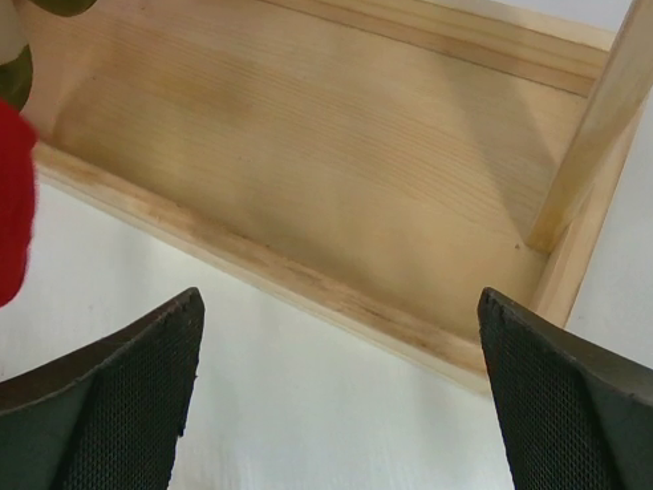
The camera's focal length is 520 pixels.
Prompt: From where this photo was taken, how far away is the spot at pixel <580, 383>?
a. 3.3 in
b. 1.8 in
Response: a

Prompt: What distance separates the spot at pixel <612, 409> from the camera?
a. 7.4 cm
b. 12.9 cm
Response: a

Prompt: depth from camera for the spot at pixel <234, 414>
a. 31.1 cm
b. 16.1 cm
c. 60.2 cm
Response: a

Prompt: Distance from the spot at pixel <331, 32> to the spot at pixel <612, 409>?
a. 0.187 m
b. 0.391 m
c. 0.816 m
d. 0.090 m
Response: b

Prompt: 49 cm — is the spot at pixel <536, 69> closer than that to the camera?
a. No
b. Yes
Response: b

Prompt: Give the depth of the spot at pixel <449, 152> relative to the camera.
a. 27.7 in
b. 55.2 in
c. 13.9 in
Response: c

